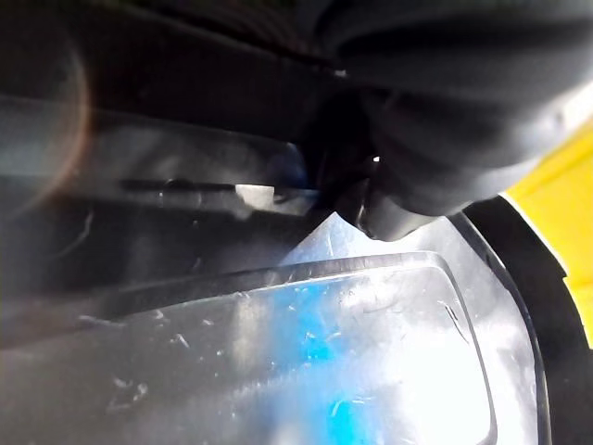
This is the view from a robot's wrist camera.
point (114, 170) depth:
3.9 in
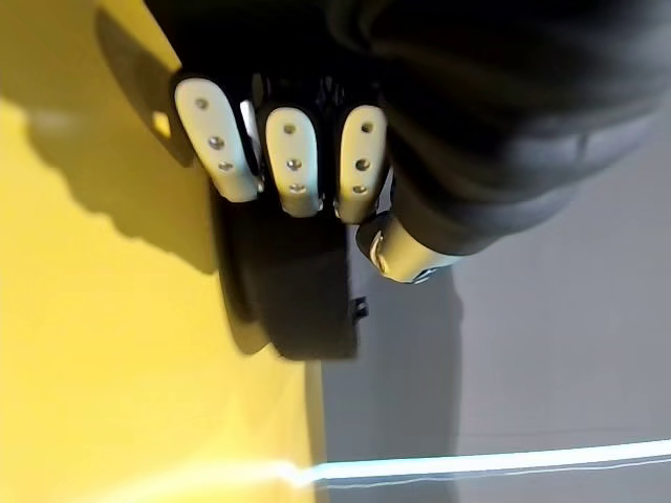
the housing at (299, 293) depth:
5.1 in
